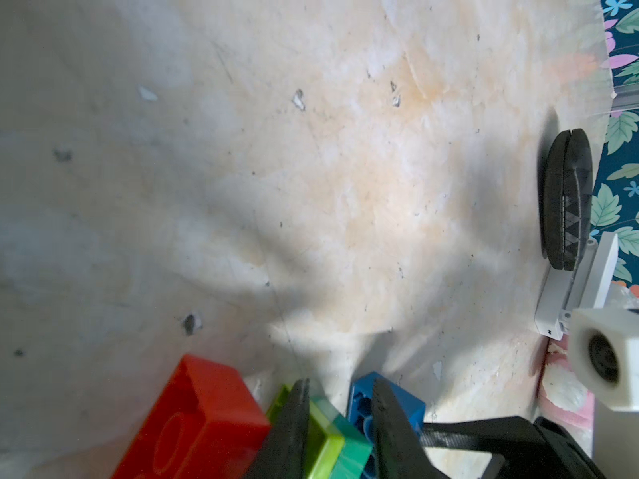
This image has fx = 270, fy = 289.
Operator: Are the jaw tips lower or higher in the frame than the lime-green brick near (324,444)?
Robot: higher
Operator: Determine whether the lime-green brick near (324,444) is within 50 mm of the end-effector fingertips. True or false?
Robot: true
